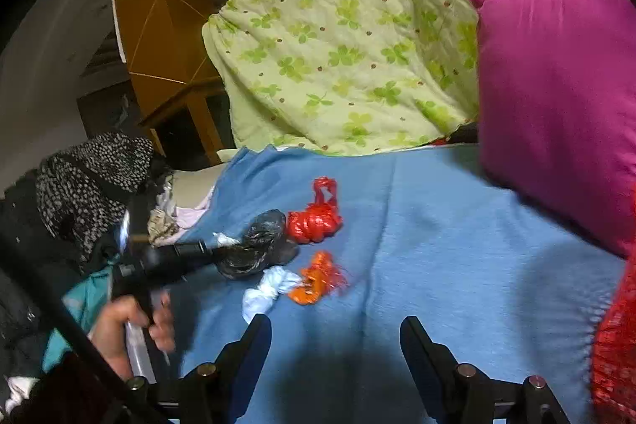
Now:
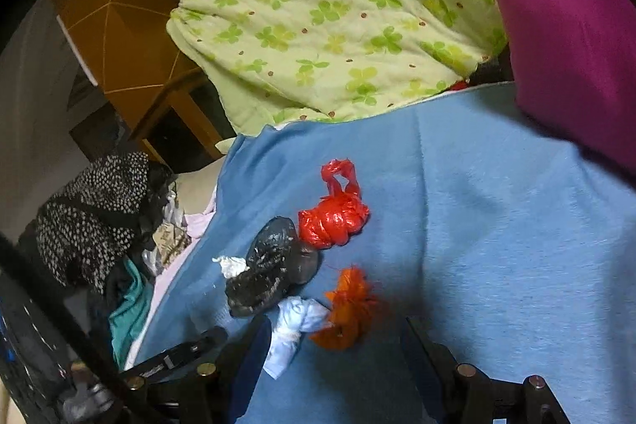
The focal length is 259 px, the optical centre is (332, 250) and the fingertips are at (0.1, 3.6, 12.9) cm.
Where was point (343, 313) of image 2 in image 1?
[313, 281]
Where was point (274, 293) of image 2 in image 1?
[260, 264]
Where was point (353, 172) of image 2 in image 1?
[335, 191]
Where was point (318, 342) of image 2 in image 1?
[292, 297]
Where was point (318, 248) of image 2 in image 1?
[298, 242]
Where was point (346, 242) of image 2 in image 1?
[321, 240]
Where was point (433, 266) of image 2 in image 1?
[382, 256]
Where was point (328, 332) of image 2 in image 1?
[301, 290]
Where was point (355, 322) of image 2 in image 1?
[322, 287]
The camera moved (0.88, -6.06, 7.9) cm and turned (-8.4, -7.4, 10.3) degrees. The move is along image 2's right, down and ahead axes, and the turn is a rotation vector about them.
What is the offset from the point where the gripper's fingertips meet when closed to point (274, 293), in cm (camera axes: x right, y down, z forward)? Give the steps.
In image 1: (260, 264)
Lens distortion: small
Without the rotation = (260, 264) rotated by (8.4, 7.4, -10.3) degrees = (295, 236)
Shift in y = 236 − 293 = -57 px
Pixels from centre = 236 − 250 = -14 px
Depth = (focal length × move down − pixels from centre × move ahead) ÷ shift = (259 × (-6.06) − (-14) × 7.9) ÷ (-57) = (-1569.54 − (-110.6)) ÷ (-57) = -1458.94 ÷ (-57) = 25.6 cm
Right of the camera ≈ -5.9 cm
Down from the camera ≈ 4.4 cm
Offset = (right, down, depth) − fingertips = (-5.9, 4.4, 25.6) − (0.1, 3.6, 12.9) = (-6.0, 0.8, 12.7) cm
Would the fingertips close on that exact spot? no
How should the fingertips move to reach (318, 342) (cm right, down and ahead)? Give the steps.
In image 1: (292, 297)
Lens distortion: small
Without the rotation = (292, 297) rotated by (8.4, 7.4, -10.3) degrees = (331, 262)
Shift in y = 262 − 342 = -80 px
Pixels from centre = 262 − 250 = 12 px
Depth = (focal length × move down − pixels from centre × move ahead) ÷ shift = (259 × (-6.06) − 12 × 7.9) ÷ (-80) = (-1569.54 − 94.8) ÷ (-80) = -1664.34 ÷ (-80) = 20.8 cm
Right of the camera ≈ -1.2 cm
Down from the camera ≈ 7.8 cm
Offset = (right, down, depth) − fingertips = (-1.2, 7.8, 20.8) − (0.1, 3.6, 12.9) = (-1.3, 4.2, 7.9) cm
Would the fingertips close on that exact spot? no
